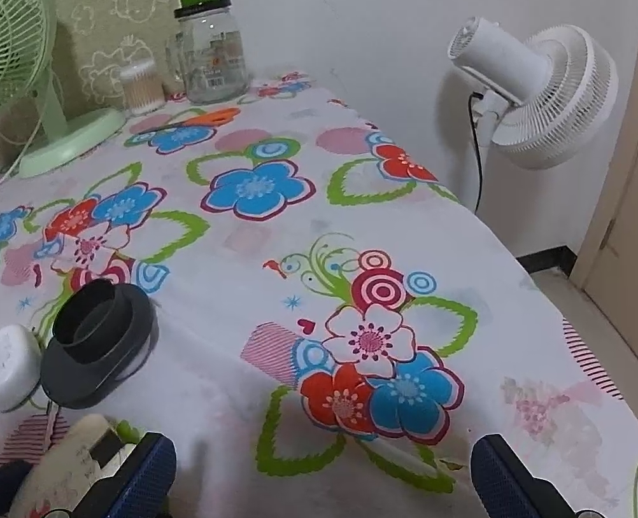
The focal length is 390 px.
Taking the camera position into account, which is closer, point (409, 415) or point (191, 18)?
point (409, 415)

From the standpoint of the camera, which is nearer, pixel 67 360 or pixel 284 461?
pixel 284 461

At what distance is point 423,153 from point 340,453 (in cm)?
75.1

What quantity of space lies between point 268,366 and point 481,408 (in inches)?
3.57

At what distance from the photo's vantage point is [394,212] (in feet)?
0.80

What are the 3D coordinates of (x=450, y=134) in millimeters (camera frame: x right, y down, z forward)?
(273, -272, 773)

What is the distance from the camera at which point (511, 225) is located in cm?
102.9

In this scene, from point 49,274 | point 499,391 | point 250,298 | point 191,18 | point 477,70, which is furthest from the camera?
point 477,70

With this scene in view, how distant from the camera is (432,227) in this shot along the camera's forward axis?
22.9cm

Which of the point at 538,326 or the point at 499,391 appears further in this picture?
the point at 538,326

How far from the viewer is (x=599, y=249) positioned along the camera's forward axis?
1.01 m

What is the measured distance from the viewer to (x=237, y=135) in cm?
36.8

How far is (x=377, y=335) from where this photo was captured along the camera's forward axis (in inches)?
6.71

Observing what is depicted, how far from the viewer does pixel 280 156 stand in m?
0.32

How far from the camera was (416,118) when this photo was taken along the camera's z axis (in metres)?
0.73

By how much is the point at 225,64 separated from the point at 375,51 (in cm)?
30.5

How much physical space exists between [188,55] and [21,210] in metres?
0.27

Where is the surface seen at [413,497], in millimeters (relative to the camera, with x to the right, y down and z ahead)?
(33, 80, 113)

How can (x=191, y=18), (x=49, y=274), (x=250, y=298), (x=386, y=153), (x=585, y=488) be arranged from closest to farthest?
(x=585, y=488), (x=250, y=298), (x=49, y=274), (x=386, y=153), (x=191, y=18)

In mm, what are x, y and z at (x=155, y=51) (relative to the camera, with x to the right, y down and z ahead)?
(-252, -341, 521)

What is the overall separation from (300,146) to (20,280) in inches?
9.96

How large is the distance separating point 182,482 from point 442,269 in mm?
161

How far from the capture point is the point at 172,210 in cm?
27.1
